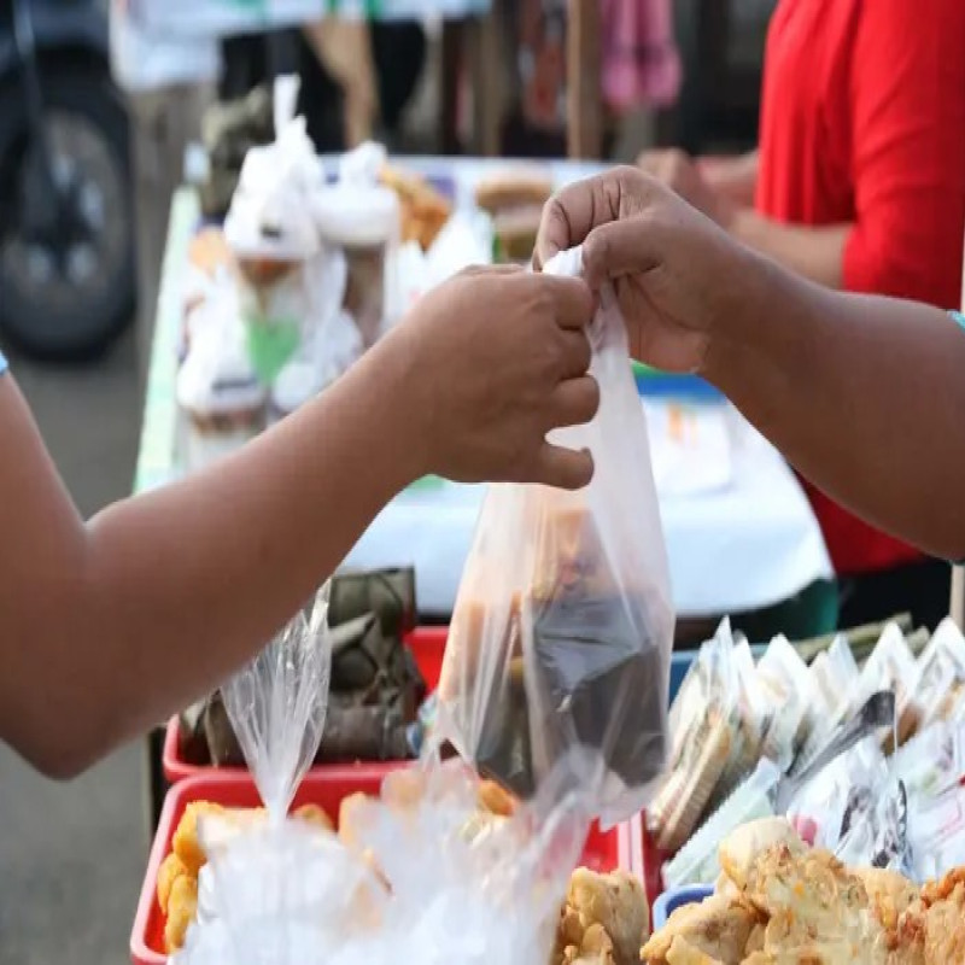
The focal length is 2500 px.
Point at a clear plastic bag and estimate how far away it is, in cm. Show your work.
Location: (568, 610)
Edge pixels: (530, 794), (612, 292)
Apparent size = sqrt((612 - 530)**2 + (794 - 292)**2) = 509 px
Actual size ~ 29.8 cm
Depth = focal length * actual size / apparent size = 2500 * 29.8 / 509 = 146.4 cm
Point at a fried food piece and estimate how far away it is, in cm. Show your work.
Location: (754, 847)
Edge pixels: (721, 867), (791, 826)
Apparent size = sqrt((791 - 721)**2 + (867 - 826)**2) = 81 px
Actual size ~ 4.7 cm
Depth = focal length * actual size / apparent size = 2500 * 4.7 / 81 = 145.1 cm
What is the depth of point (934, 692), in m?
1.618
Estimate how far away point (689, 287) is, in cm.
144.6
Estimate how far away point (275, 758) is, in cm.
149.3
